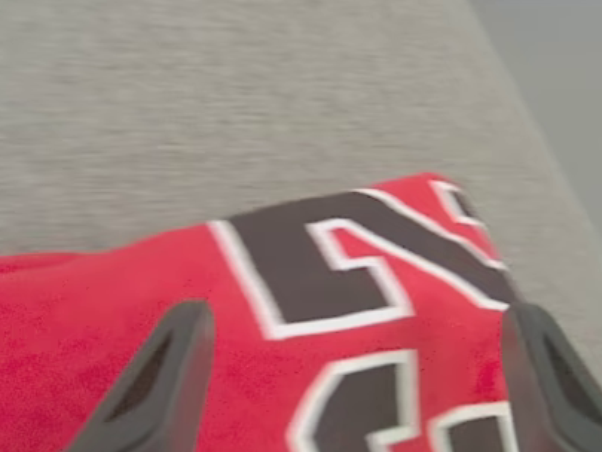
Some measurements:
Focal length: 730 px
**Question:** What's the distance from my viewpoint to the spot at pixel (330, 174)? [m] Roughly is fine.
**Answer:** About 0.22 m.

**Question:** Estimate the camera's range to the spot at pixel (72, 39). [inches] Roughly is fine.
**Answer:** About 9 in.

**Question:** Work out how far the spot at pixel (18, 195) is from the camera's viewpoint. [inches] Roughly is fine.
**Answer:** About 8 in.

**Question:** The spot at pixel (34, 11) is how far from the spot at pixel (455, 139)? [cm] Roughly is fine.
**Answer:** About 14 cm.

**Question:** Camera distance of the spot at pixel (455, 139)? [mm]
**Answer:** About 237 mm.

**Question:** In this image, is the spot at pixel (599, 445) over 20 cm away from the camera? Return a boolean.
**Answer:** False

